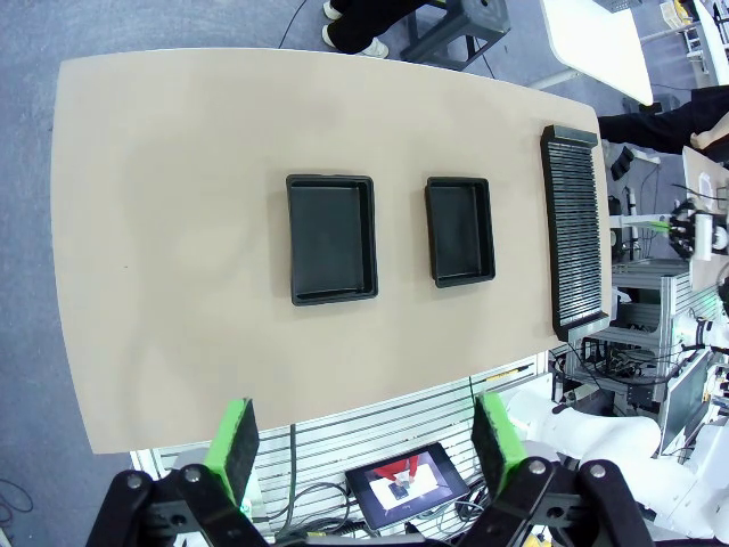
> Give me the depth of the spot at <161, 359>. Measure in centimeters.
53.5 cm
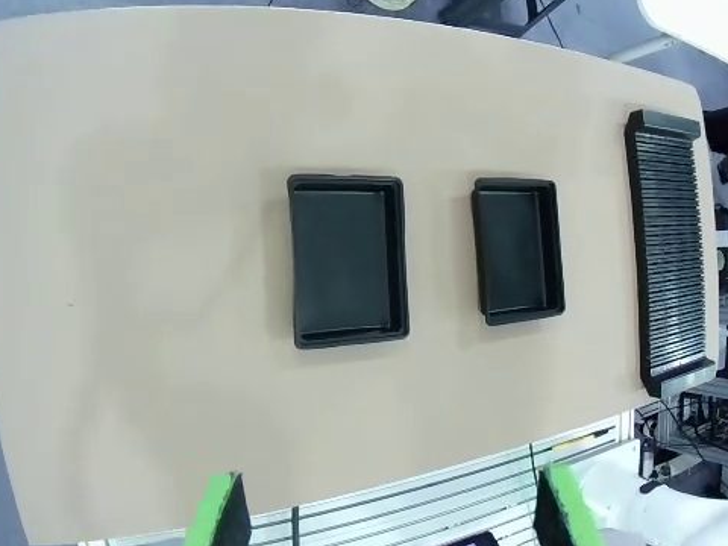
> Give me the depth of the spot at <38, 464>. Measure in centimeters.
49.8 cm
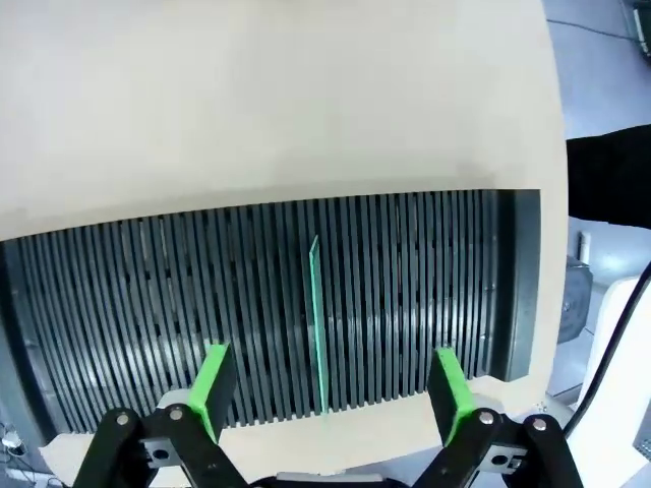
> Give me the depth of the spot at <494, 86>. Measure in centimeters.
30.0 cm
